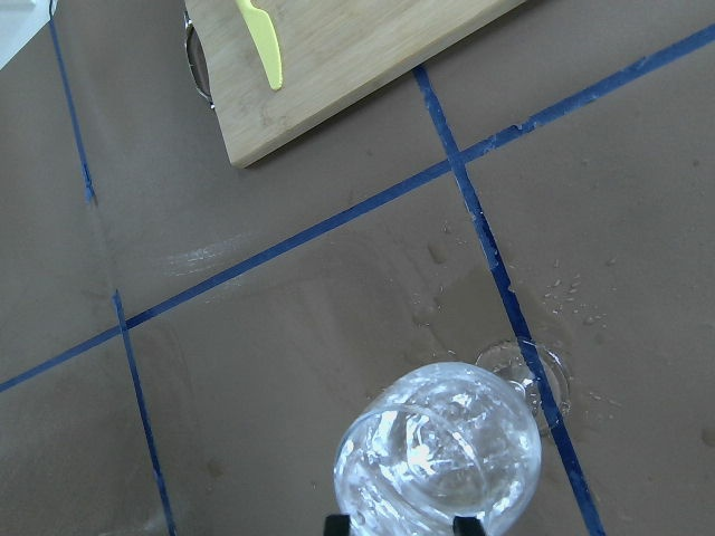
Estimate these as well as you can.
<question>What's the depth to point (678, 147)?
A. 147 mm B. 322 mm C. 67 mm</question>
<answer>B</answer>
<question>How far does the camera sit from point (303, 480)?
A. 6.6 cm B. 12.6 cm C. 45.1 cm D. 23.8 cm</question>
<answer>C</answer>
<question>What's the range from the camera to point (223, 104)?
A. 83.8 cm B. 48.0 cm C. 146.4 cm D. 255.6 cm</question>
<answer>B</answer>
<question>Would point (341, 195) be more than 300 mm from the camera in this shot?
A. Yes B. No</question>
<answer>A</answer>
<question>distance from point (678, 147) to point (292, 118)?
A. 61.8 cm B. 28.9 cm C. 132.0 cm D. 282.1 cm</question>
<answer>B</answer>
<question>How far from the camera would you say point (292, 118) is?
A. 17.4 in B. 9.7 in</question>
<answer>A</answer>
